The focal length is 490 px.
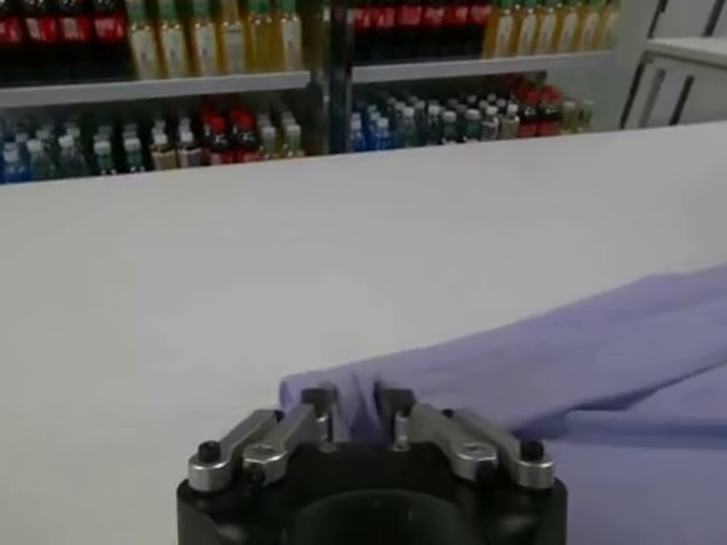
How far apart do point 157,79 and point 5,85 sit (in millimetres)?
334

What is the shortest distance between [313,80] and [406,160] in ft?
2.574

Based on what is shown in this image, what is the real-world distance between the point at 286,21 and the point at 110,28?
41.5 centimetres

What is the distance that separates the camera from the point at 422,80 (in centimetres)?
166.5

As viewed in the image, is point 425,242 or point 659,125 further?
point 659,125

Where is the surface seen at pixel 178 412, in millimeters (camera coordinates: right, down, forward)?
(-107, 80, 271)

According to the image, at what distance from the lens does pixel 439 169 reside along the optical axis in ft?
1.870

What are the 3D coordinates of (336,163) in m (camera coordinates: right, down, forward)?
(-0.032, -0.127, 0.571)

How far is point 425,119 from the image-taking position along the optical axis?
1494 mm

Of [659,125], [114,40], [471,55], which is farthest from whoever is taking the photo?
[659,125]

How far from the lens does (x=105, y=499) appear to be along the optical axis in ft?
0.742

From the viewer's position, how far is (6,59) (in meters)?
1.041

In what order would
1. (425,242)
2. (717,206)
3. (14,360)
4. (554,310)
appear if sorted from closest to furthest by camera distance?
(14,360) < (554,310) < (425,242) < (717,206)

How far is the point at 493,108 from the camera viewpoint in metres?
1.540

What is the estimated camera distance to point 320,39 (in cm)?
118.6

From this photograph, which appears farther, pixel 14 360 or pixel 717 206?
pixel 717 206

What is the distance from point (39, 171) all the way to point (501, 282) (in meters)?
1.221

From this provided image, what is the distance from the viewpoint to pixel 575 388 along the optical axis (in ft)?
0.930

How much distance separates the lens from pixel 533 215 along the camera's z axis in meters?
0.493

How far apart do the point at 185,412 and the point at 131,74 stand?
113.2cm

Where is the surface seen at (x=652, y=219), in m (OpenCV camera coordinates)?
(0.281, -0.051, 0.499)

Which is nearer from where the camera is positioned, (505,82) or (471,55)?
(471,55)

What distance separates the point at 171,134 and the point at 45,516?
50.26 inches
